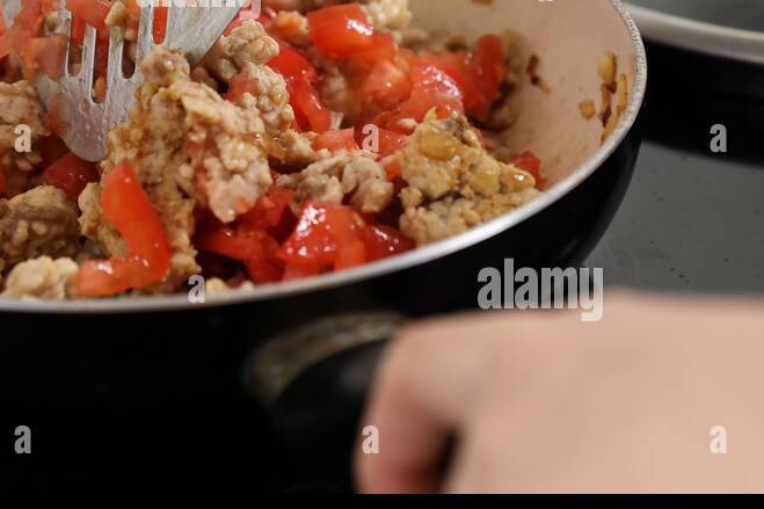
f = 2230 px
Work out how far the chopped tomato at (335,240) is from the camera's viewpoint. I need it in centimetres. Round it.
54 cm.
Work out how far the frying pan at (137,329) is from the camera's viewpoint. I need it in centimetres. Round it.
48 cm.
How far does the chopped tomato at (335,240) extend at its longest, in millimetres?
32 mm.
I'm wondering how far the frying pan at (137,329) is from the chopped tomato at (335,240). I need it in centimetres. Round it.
8 cm.
